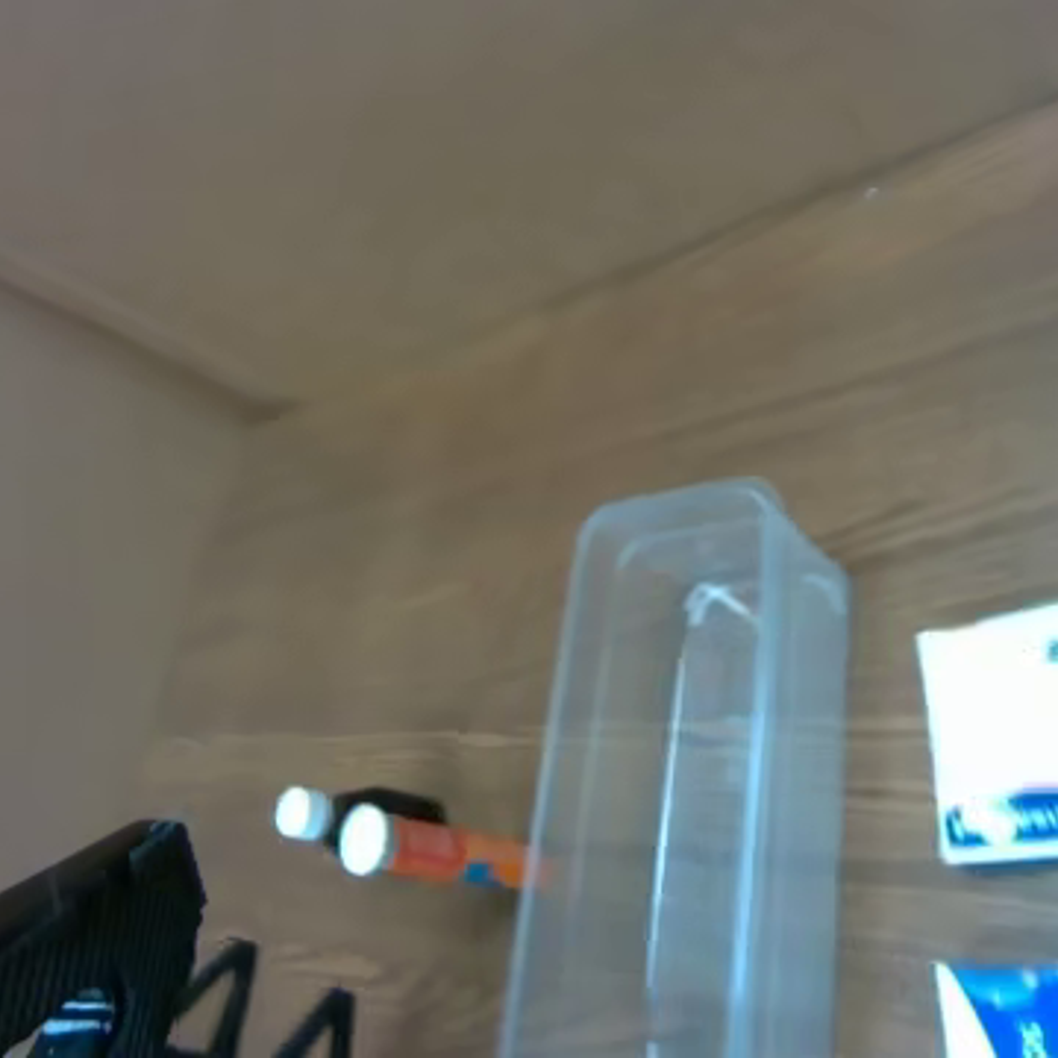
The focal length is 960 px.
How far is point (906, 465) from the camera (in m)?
0.547
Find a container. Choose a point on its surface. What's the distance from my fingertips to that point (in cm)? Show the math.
Where the fingertips would meet: pixel (636, 875), depth ≈ 9.5 cm
Container: pixel (677, 927), depth ≈ 53.0 cm
Forward = object depth − fingertip depth = 53.0 − 9.5 = 43.5 cm
Right of the fingertips ≈ 2.2 cm
Down from the fingertips ≈ 18.9 cm
Distance = √(forward² + right² + down²) = √(43.5² + 2.2² + 18.9²) = 47.5 cm
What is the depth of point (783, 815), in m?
0.433
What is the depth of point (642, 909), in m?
0.546
